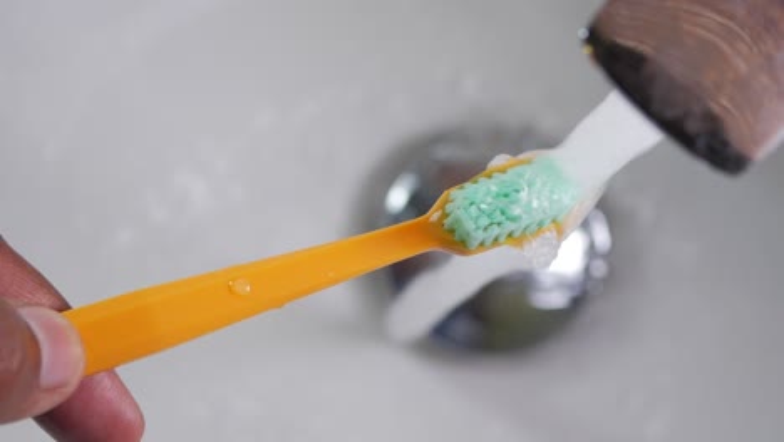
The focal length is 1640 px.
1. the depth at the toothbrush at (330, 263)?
35.5 centimeters
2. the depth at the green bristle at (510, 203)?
36.6 centimeters
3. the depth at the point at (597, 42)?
31.9 centimeters
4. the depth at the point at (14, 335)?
32.8 centimeters
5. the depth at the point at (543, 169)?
37.8 centimeters
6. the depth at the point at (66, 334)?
32.8 centimeters
